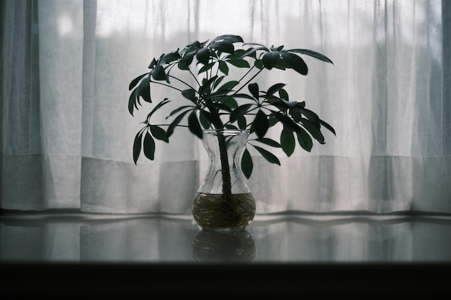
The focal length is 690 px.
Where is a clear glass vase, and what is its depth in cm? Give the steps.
Location: (224, 184)
Endpoints: (222, 230), (225, 129)
Apparent span = sqrt((225 - 222)**2 + (230 - 129)**2) = 101 px
Actual span ~ 15.7 cm
Distance = focal length * actual span / apparent span = 690 * 15.7 / 101 = 107.3 cm
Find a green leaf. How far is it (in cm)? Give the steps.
Location: (312, 55)
Endpoints: (287, 50), (333, 62)
Apparent span = sqrt((333 - 287)**2 + (62 - 50)**2) = 48 px
Actual span ~ 6.9 cm
Distance = focal length * actual span / apparent span = 690 * 6.9 / 48 = 99.2 cm
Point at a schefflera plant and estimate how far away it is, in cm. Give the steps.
Location: (228, 98)
Endpoints: (130, 89), (333, 128)
Apparent span = sqrt((333 - 130)**2 + (128 - 89)**2) = 207 px
Actual span ~ 32.1 cm
Distance = focal length * actual span / apparent span = 690 * 32.1 / 207 = 107.0 cm
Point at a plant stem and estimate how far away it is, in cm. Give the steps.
Location: (225, 167)
Endpoints: (221, 134), (228, 201)
Apparent span = sqrt((228 - 221)**2 + (201 - 134)**2) = 67 px
Actual span ~ 10.4 cm
Distance = focal length * actual span / apparent span = 690 * 10.4 / 67 = 107.1 cm
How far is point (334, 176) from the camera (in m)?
1.301
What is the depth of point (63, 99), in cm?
129.0
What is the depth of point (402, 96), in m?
1.308
